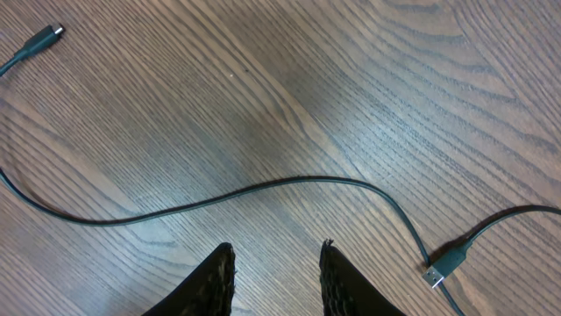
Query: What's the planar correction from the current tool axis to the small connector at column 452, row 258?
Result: right: 14.2 cm, then down: 10.4 cm
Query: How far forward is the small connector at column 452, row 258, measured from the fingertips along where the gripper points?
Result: 10.2 cm
